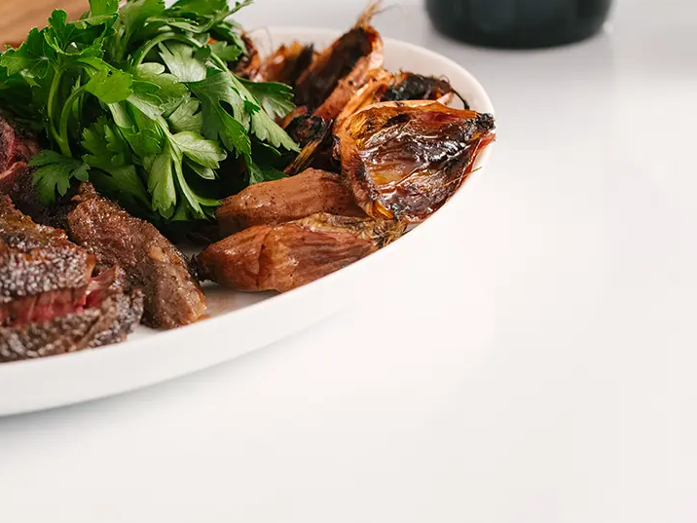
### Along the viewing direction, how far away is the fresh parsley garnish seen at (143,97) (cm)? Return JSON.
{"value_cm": 69.9}

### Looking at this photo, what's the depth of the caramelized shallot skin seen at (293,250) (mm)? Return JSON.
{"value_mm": 678}

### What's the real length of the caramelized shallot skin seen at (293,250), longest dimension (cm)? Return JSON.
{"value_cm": 7.0}

